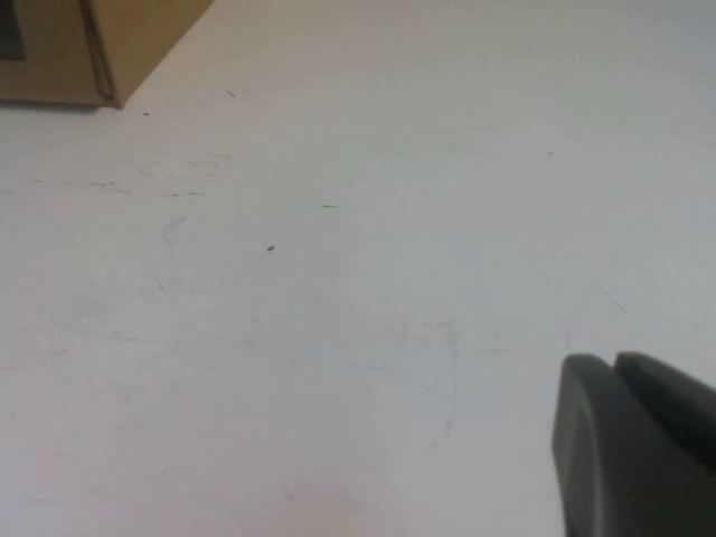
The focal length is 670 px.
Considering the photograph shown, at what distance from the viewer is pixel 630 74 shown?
0.471 meters

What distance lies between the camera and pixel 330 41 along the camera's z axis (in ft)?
1.693

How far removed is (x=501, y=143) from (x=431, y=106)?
5.9 centimetres

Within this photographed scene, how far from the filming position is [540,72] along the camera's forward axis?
1.558 ft

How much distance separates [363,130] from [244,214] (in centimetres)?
10.7

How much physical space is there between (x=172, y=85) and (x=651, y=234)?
316 millimetres

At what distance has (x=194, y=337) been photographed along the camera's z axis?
0.290 m

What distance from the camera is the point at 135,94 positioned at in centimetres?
44.9

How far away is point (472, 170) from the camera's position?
0.384 m

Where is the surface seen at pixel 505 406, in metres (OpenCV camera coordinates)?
(0.060, 0.050, 0.262)

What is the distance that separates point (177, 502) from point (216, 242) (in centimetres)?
14.1

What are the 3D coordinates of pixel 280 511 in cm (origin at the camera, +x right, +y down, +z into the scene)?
(-2.3, 8.0, 23.0)

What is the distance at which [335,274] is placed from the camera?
31.9 centimetres

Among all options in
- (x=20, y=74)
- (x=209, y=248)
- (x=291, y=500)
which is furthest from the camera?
(x=20, y=74)

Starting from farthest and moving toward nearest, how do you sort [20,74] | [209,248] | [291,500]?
[20,74]
[209,248]
[291,500]

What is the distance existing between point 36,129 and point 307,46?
0.201 meters

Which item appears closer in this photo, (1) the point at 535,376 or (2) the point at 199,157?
(1) the point at 535,376

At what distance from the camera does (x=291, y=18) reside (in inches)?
21.57

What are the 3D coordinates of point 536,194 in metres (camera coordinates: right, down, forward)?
(0.101, -0.044, 0.366)

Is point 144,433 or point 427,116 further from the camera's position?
point 427,116

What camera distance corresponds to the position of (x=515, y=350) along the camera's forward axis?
11.14 inches

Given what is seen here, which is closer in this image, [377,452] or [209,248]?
[377,452]

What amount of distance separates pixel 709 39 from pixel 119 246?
45.5cm
